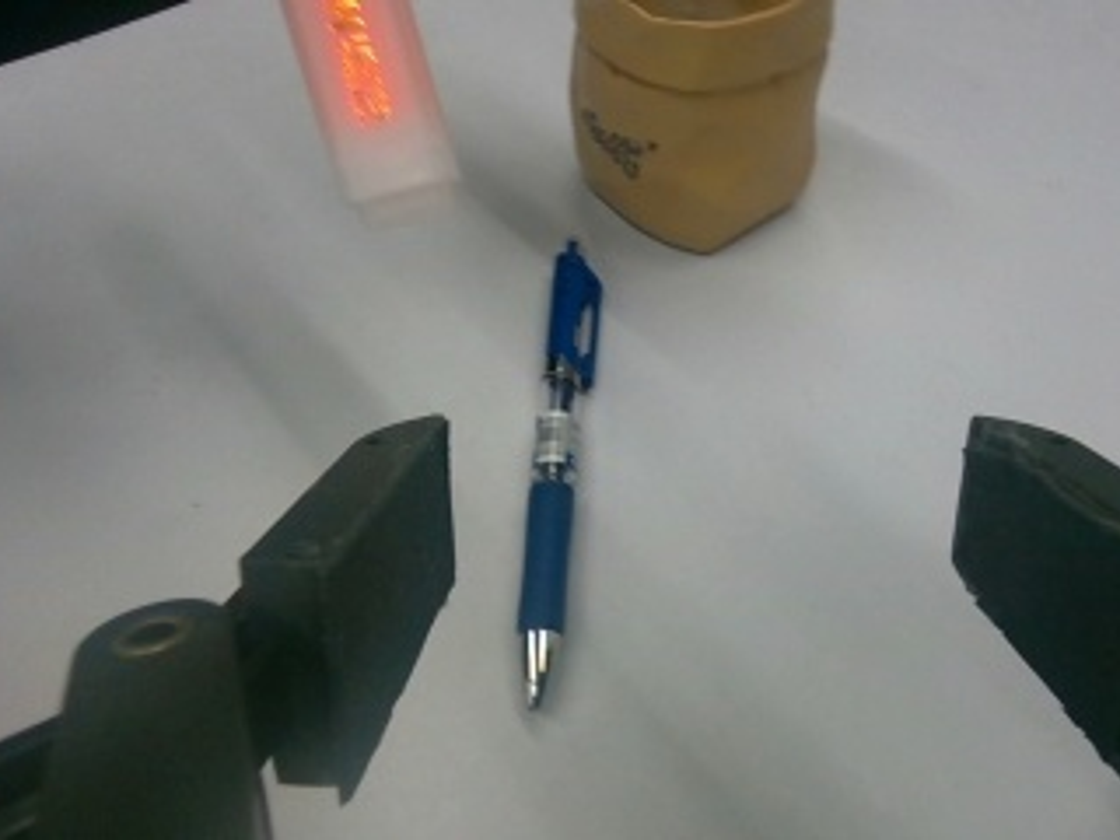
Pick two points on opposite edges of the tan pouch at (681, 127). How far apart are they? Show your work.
Actual size ≈ 7.4 cm
Edge pixels: (575, 127), (813, 127)
Size in the image = 813 − 575 = 238 px
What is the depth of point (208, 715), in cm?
5.4
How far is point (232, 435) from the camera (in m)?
0.217
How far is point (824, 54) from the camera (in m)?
0.216
